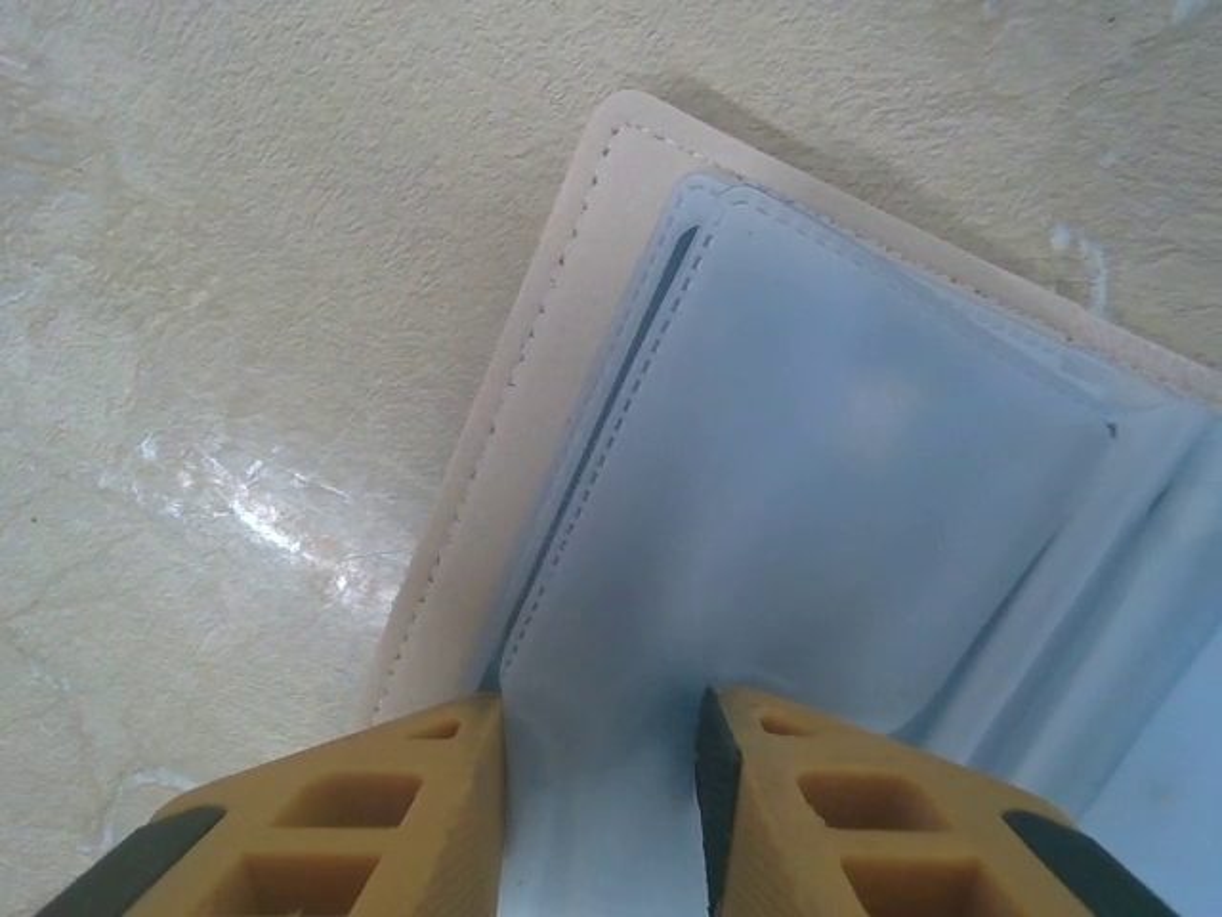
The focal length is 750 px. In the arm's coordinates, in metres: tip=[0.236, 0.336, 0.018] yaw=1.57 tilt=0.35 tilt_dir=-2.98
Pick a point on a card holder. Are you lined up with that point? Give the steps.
Card holder: at (860, 497)
Where the gripper would land: (612, 718)
Gap right in the picture ≈ 0.030 m
Gap up in the picture ≈ 0.030 m
Picture right, in the arm's axes = (cos(yaw), sin(yaw)) = (cos(1.57), sin(1.57)) = (0.001, 1.000)
Picture up, in the arm's axes = (-sin(yaw), cos(yaw)) = (-1.000, 0.001)
Move = gap right × picture right + gap up × picture up = 0.030 × (0.001, 1.000) + 0.030 × (-1.000, 0.001) = (-0.030, 0.030) m
New position = tip + move = (0.236, 0.336) + (-0.030, 0.030) = (0.206, 0.366) m
Distance to move = √((-0.030)² + 0.030²) = 0.042 m
Lined up (within 0.02 m)? 0.042 ≥ 0.02, so no
